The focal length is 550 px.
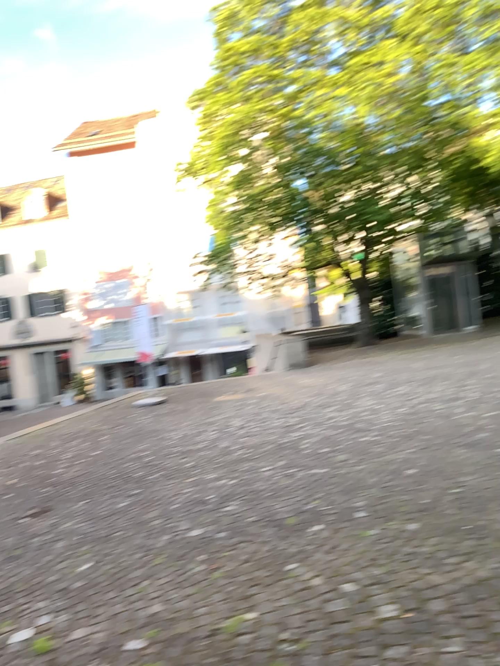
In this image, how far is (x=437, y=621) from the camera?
2.33 metres

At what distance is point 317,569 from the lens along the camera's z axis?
2992 millimetres

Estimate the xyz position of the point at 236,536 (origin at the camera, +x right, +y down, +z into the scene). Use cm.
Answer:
(-8, 140, 368)

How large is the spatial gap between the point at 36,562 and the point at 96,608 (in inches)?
43.1

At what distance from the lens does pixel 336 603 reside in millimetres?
2602

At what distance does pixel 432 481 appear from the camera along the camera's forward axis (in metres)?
4.05

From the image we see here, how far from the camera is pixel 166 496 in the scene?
15.9 ft

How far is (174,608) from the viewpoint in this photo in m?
2.81

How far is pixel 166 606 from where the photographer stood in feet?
9.35

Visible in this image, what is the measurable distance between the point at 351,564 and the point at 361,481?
138 cm

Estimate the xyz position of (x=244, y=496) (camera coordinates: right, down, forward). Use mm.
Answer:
(-33, 1403, 4531)

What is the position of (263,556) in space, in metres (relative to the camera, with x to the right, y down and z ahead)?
(0.08, 1.37, 3.28)

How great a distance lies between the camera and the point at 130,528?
424cm

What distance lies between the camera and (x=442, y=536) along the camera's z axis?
10.4 ft
